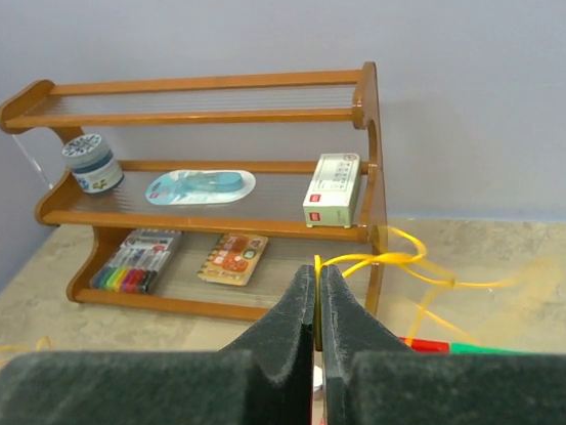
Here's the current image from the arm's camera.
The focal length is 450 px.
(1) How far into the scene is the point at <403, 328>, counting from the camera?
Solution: ~584 millimeters
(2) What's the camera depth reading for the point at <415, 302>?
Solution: ~613 millimeters
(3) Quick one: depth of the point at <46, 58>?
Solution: ~737 millimeters
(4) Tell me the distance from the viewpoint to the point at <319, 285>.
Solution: ~122 millimeters
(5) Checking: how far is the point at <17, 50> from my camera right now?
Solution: ~745 millimeters
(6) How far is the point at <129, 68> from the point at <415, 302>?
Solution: ~549 millimeters
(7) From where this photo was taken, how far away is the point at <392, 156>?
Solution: ~675 millimeters
